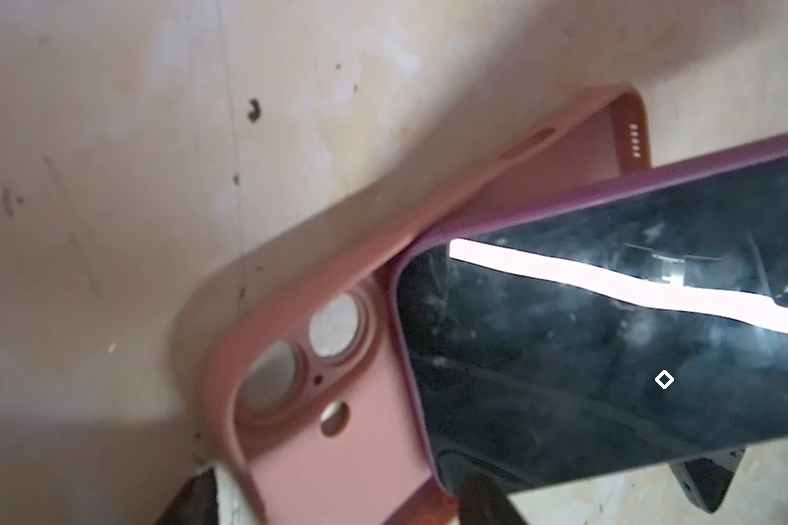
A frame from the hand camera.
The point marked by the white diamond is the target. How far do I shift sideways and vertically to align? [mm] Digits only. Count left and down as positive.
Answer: (-76, -2)
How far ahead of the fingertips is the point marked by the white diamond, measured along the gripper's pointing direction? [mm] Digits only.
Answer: 28
